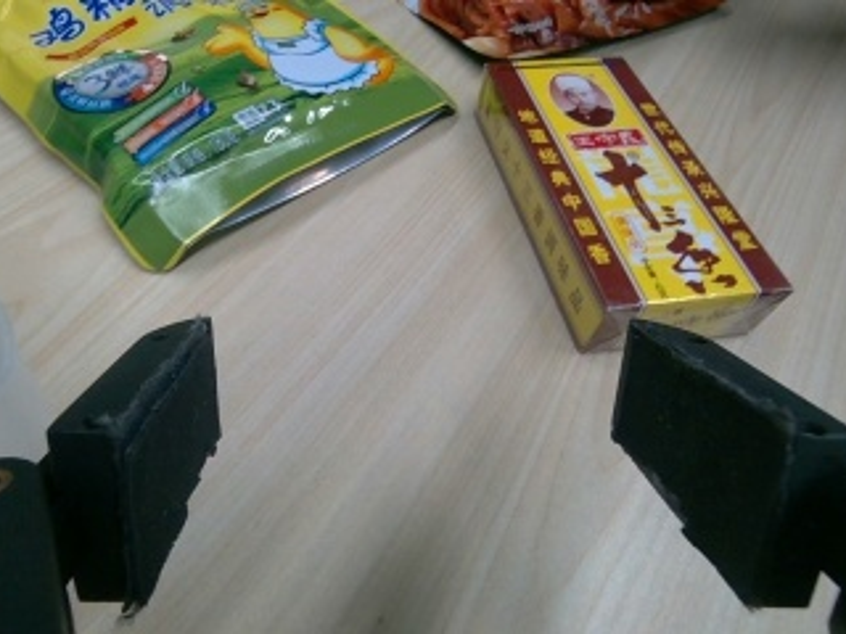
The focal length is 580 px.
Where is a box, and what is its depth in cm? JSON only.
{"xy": [649, 252], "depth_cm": 16.8}
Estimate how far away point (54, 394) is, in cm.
15.9
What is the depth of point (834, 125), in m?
0.250
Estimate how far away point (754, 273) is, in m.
0.165
